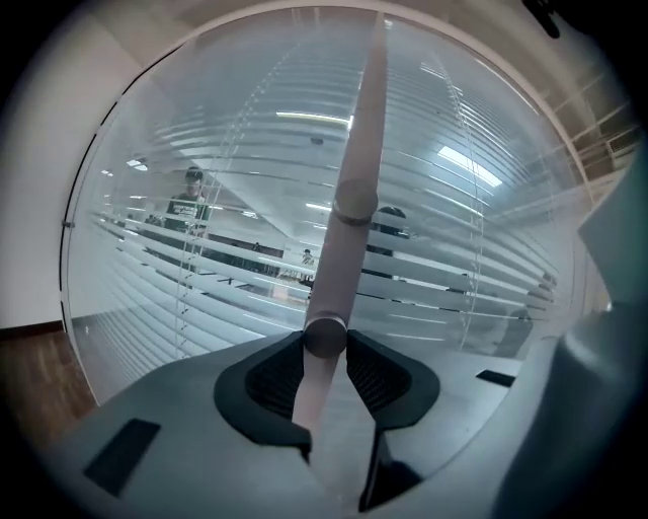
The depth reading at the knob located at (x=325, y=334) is 9.6 cm.
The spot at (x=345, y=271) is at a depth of 10.9 cm.
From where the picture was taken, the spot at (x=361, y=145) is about 11.0 cm away.
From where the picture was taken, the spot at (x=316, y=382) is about 10.3 cm away.
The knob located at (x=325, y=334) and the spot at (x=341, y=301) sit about 2.5 cm from each other.
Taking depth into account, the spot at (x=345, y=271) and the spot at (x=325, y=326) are 4.1 cm apart.
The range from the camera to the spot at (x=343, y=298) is 10.7 cm.
